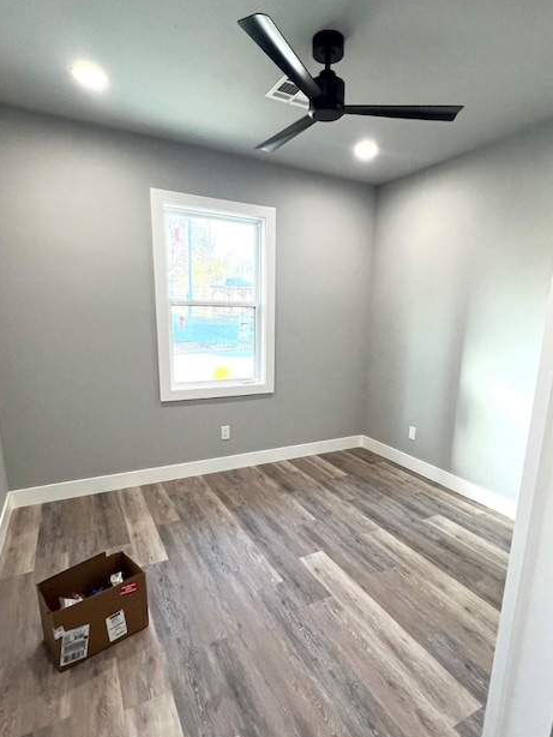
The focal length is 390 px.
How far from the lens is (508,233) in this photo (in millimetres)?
2676

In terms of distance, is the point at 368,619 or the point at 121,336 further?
the point at 121,336

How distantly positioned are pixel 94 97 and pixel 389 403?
10.4 feet

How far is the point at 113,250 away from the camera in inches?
116

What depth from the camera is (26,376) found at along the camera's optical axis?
9.15ft

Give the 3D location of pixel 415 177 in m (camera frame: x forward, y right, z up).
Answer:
(3.40, 1.21, 1.61)

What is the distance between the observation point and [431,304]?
10.8 feet

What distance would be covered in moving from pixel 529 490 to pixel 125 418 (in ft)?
9.41

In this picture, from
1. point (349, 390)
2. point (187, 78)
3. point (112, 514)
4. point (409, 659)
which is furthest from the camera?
point (349, 390)

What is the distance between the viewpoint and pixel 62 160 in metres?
2.79

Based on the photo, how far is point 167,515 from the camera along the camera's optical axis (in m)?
2.66

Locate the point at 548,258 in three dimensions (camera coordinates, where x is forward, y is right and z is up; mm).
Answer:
(2435, 1762, 688)

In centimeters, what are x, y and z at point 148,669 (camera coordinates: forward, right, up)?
(145, -50, -119)

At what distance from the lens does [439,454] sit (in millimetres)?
3195

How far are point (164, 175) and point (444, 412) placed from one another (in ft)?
9.41

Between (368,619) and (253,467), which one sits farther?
(253,467)

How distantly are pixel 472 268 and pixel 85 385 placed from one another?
9.96 feet

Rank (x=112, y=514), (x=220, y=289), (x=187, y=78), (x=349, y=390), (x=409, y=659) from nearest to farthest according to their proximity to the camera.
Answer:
(x=409, y=659), (x=187, y=78), (x=112, y=514), (x=220, y=289), (x=349, y=390)

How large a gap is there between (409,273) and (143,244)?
7.32 ft

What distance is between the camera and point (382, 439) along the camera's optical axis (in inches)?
151

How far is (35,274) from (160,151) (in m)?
1.24

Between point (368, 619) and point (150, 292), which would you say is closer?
point (368, 619)

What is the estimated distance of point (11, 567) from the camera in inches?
84.1
